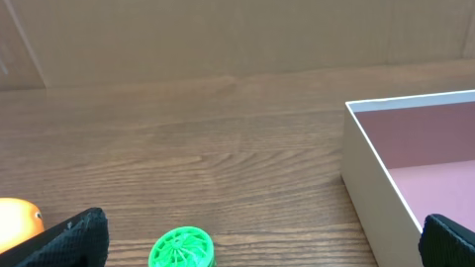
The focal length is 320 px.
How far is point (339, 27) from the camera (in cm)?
56.7
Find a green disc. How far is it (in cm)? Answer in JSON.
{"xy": [182, 252], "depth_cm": 25.0}
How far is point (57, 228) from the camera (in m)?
0.08
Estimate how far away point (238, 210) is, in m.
0.32
